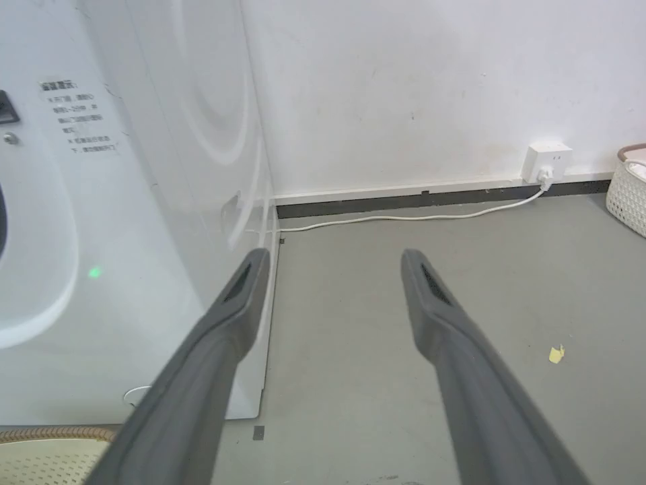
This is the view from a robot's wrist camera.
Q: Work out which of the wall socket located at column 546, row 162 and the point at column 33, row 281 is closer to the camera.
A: the point at column 33, row 281
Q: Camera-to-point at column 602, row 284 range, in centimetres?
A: 65.8 centimetres
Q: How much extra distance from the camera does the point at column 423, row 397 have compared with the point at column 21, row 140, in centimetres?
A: 29.1 centimetres
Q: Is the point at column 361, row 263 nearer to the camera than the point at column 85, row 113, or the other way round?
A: the point at column 85, row 113
